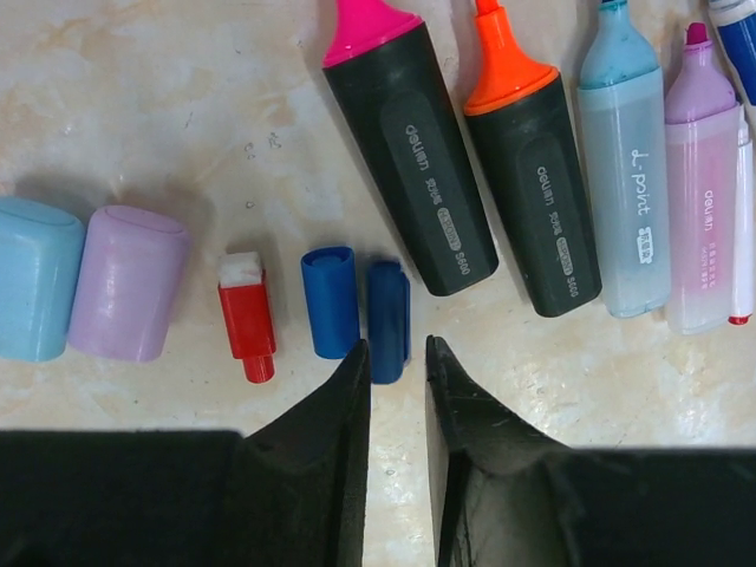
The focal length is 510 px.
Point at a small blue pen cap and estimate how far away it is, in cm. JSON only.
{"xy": [26, 235], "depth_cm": 11.8}
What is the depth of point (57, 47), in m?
0.119
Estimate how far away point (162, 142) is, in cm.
13.2
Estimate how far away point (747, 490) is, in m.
0.033
